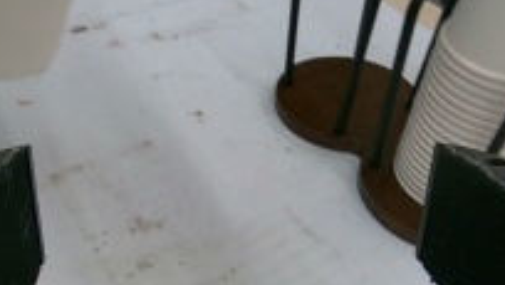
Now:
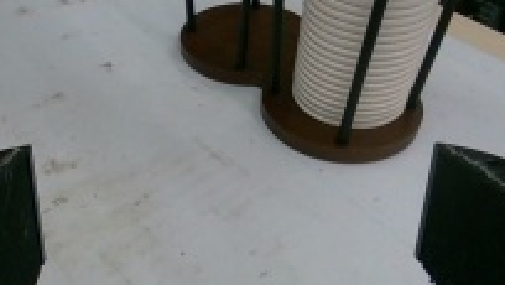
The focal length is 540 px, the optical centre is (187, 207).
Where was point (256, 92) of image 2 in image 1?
[353, 162]
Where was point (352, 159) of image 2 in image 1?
hidden
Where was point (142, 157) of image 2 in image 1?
[230, 224]
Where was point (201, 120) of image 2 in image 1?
[294, 187]
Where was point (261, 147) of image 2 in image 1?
[356, 226]
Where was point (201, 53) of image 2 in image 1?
[297, 110]
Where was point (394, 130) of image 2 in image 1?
out of view
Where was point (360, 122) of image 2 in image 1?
hidden
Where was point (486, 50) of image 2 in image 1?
out of view
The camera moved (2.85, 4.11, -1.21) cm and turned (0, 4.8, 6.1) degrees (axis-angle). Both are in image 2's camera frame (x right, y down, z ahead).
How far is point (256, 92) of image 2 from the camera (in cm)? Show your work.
Same point in image 1: (353, 162)
Lens distortion: small
Without the rotation = (353, 162) rotated by (0, -4.8, -6.1) degrees = (299, 148)
Shift in y = 148 − 92 = 56 px
Pixels from centre = 148 − 207 = -59 px
Depth = (focal length × move down − pixels from centre × move ahead) ÷ shift = (540 × 4.11 − (-59) × (-1.21)) ÷ 56 = (2219.4 − 71.39) ÷ 56 = 2148.01 ÷ 56 = 38.4 cm
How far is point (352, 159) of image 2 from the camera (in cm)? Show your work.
Same point in image 1: hidden, so can't triangulate
Depth by eye ≈ 33.3 cm
